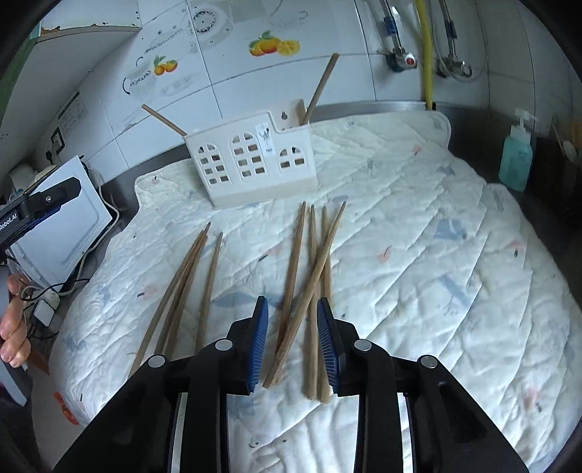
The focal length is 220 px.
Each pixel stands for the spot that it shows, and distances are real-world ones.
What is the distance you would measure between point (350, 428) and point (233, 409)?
89 mm

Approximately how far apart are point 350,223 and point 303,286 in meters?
0.107

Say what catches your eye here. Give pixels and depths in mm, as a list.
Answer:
- quilted cream cloth (418,236): 225 mm
- cream plastic house-shaped utensil holder (251,160): 317 mm

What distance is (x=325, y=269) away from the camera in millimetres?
218

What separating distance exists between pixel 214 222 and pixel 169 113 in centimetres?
32.6

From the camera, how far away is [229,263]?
26.5 centimetres

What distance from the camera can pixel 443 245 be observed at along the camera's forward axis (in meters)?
0.205

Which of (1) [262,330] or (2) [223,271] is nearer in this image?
(1) [262,330]

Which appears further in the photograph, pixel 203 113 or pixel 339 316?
pixel 203 113

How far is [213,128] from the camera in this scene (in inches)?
10.99

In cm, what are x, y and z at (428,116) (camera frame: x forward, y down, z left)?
(34.1, -27.2, -28.8)

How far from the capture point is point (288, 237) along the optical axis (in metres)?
0.277

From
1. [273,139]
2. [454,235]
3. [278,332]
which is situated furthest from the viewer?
[273,139]

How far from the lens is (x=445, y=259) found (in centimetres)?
19.1

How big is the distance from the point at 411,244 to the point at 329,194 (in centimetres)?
15.5

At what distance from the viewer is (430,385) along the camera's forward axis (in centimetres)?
5.3

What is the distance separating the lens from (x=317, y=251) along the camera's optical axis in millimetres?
244

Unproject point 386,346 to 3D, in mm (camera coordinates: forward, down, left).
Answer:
(151, 77, -75)
